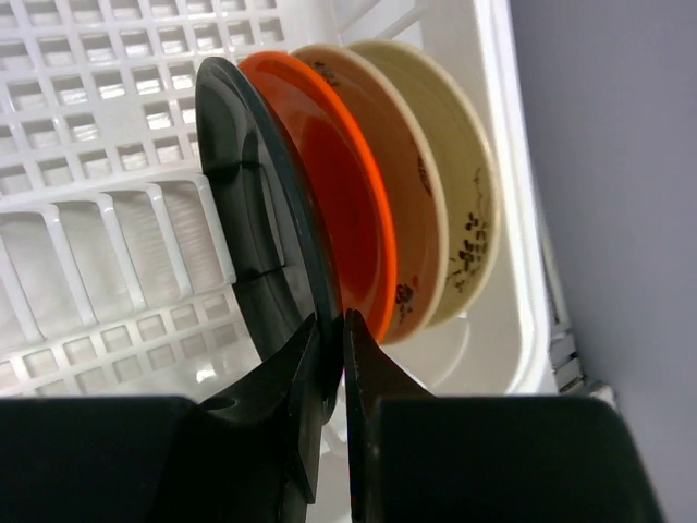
**Question:** Which is further off, the rack at pixel 99,131 or the cream plate at pixel 457,196?
**Answer:** the rack

**Question:** How far do you reckon the cream plate at pixel 457,196 is from the rack at pixel 99,131 (inches)?
**Answer:** ~8.0 in

**Question:** Which of pixel 119,32 or pixel 351,302 is the shorter distance from the camera?
**Answer:** pixel 351,302

**Question:** what's the gap in depth from pixel 436,245 to pixel 624,286
I need it in inches.
**Answer:** ~7.9 in

**Question:** how far away is pixel 369,60 from the camera in this shot
I need it in inches.
**Answer:** ~8.0 in

